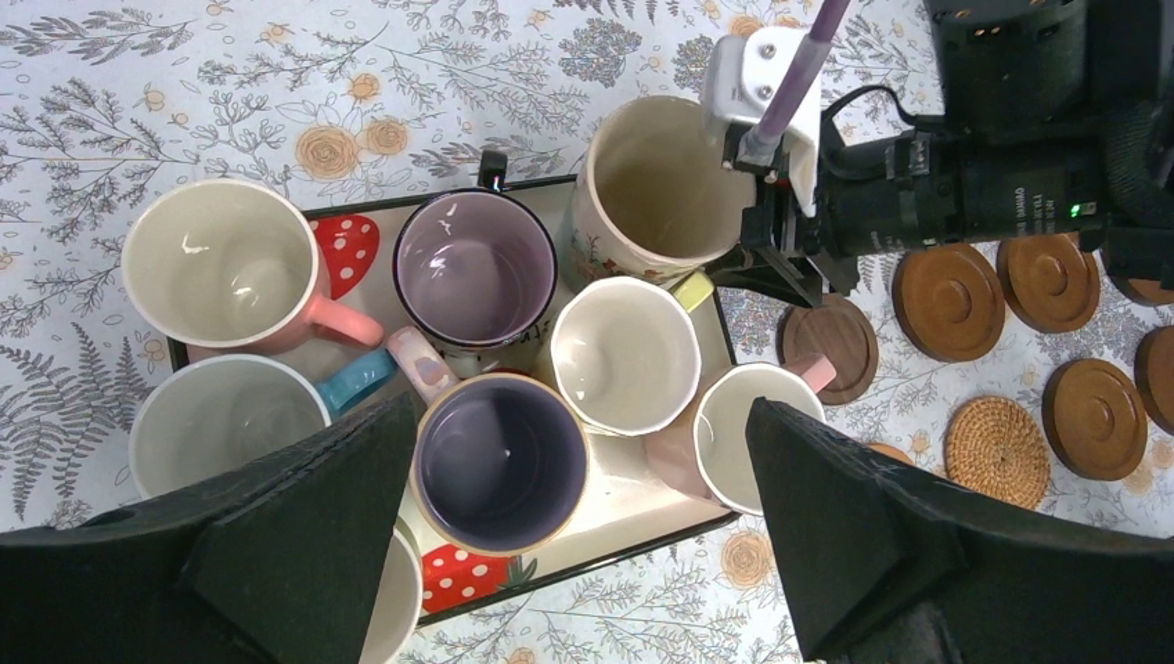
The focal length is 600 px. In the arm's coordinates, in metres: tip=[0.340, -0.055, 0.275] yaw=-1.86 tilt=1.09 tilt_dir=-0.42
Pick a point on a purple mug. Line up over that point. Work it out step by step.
Purple mug: pixel (499, 459)
Where the gripper would land: (500, 438)
Error right in the picture ≈ 0.000 m
Error up in the picture ≈ -0.011 m
Picture right, in the arm's axes = (cos(yaw), sin(yaw)) = (cos(-1.86), sin(-1.86)) = (-0.285, -0.958)
Picture up, in the arm's axes = (-sin(yaw), cos(yaw)) = (0.958, -0.285)
Move = error right · picture right + error up · picture up = 0.000 · (-0.285, -0.958) + (-0.011) · (0.958, -0.285) = (-0.011, 0.003) m
New position = tip + move = (0.340, -0.055) + (-0.011, 0.003) = (0.329, -0.052) m
Distance to move = √((-0.011)² + 0.003²) = 0.011 m
Lined up before moving (within 0.02 m)? 0.011 < 0.02, so yes
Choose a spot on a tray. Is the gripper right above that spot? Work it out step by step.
Tray: pixel (633, 518)
Where the gripper would land: (500, 438)
Error right in the picture ≈ 0.103 m
Error up in the picture ≈ -0.051 m
Picture right, in the arm's axes = (cos(yaw), sin(yaw)) = (cos(-1.86), sin(-1.86)) = (-0.285, -0.958)
Picture up, in the arm's axes = (-sin(yaw), cos(yaw)) = (0.958, -0.285)
Move = error right · picture right + error up · picture up = 0.103 · (-0.285, -0.958) + (-0.051) · (0.958, -0.285) = (-0.078, -0.084) m
New position = tip + move = (0.340, -0.055) + (-0.078, -0.084) = (0.262, -0.139) m
Distance to move = √((-0.078)² + (-0.084)²) = 0.115 m
Lined up (within 0.02 m)? 0.115 ≥ 0.02, so no
